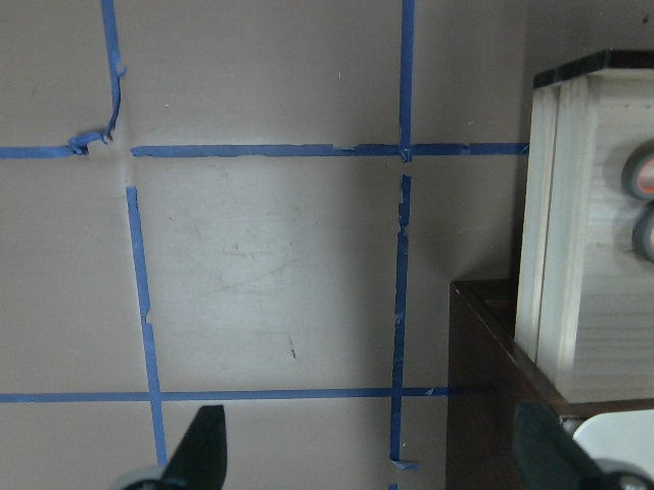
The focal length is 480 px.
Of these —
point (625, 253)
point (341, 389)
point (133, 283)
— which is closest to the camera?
point (625, 253)

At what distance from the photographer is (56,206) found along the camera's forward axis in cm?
43.2

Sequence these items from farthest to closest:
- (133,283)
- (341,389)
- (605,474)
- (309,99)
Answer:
1. (341,389)
2. (133,283)
3. (309,99)
4. (605,474)

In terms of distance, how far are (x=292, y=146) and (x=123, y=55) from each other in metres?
0.158

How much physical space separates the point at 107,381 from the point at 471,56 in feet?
1.510

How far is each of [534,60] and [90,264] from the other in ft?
1.433

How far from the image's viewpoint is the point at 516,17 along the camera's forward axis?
395 millimetres

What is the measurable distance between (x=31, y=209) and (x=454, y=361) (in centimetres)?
41.5

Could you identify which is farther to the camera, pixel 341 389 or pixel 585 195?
pixel 341 389

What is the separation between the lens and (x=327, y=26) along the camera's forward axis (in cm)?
39.4

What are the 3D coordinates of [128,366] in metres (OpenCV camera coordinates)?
(-0.206, 0.122, 0.477)

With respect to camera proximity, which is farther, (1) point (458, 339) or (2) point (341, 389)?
(2) point (341, 389)

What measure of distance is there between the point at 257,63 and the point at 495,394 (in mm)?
323

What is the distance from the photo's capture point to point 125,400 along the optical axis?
489 millimetres

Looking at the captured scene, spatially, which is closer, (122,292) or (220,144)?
(220,144)

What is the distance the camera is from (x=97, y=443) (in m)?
0.503

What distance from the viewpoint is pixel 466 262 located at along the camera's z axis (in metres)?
0.454

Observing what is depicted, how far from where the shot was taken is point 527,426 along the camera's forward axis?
0.405ft

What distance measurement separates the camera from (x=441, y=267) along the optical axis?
45.5 cm

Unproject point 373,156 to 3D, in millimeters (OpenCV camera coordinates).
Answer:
(34, -78, 426)

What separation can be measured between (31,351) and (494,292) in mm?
447

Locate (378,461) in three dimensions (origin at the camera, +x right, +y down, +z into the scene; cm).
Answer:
(4.6, 23.2, 51.1)

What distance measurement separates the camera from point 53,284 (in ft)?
1.484
